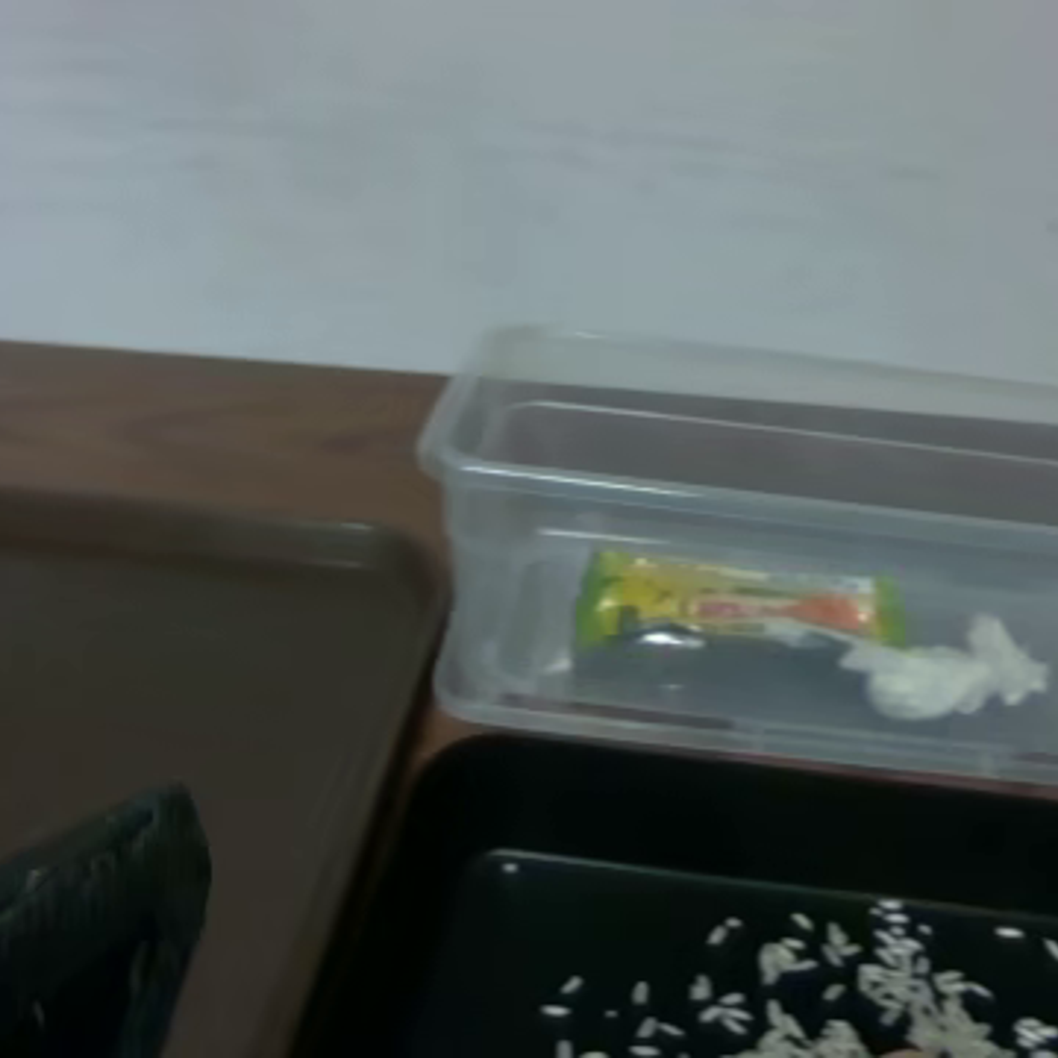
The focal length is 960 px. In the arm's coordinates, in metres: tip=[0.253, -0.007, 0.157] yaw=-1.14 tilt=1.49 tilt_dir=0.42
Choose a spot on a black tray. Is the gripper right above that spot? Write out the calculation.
Black tray: at (583, 853)
Spot straight below the gripper: below the image
Error right in the image ≈ -0.016 m
Error up in the image ≈ 0.143 m
Image right, in the arm's axes = (cos(yaw), sin(yaw)) = (cos(-1.14), sin(-1.14)) = (0.418, -0.909)
Image up, in the arm's axes = (-sin(yaw), cos(yaw)) = (0.909, 0.418)
Move = error right × image right + error up × image up = -0.016 × (0.418, -0.909) + 0.143 × (0.909, 0.418) = (0.123, 0.074) m
New position = tip + move = (0.253, -0.007) + (0.123, 0.074) = (0.376, 0.067) m
Length of the move = √(0.123² + 0.074²) = 0.144 m
Lined up (within 0.02 m)? 0.144 ≥ 0.02, so no
